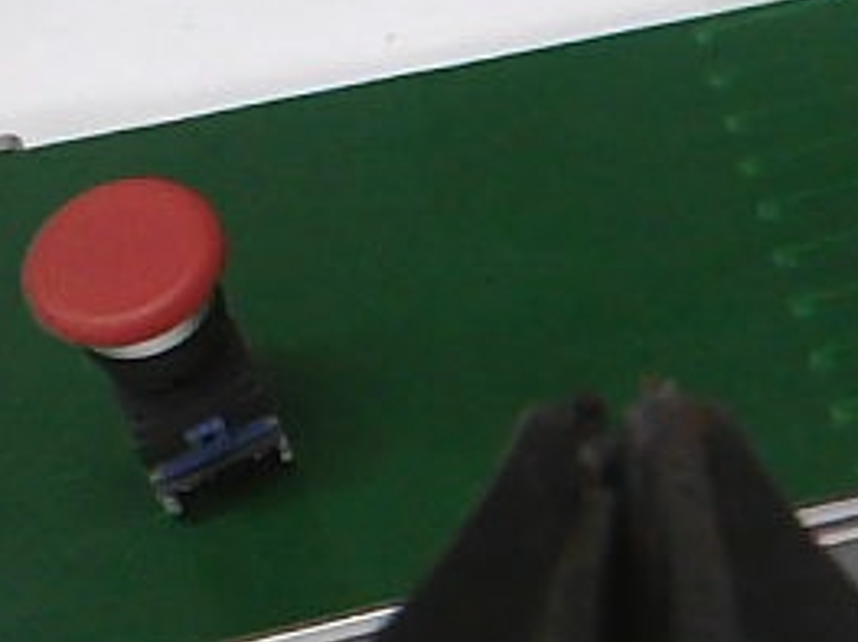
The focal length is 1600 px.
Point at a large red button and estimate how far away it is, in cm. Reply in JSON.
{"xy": [128, 262], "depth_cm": 30.5}
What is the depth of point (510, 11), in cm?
53.5
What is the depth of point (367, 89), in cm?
42.7
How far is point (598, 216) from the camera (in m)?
0.40
